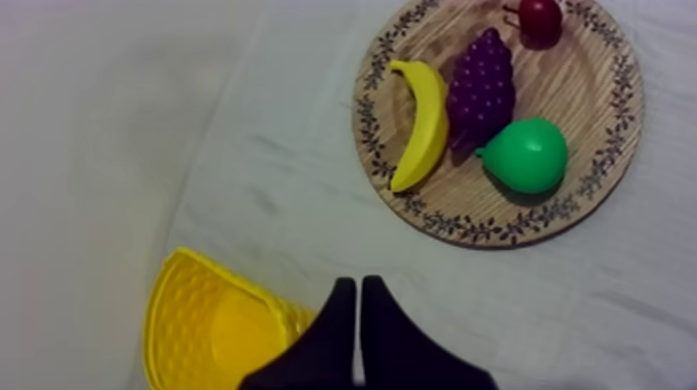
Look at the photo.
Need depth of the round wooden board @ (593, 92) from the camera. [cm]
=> 33.6
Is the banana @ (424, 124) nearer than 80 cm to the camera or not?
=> Yes
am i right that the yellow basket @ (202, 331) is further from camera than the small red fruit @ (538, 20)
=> Yes
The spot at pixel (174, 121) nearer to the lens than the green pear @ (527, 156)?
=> No
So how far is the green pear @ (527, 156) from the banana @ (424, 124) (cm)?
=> 11.4
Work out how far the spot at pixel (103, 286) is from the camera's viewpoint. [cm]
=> 55.5
